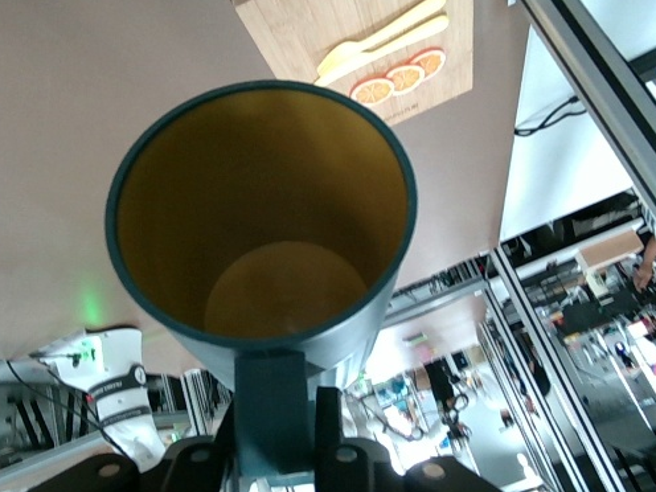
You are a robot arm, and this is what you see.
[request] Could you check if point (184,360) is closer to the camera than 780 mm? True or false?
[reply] false
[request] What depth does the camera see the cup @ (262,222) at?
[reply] about 209 mm
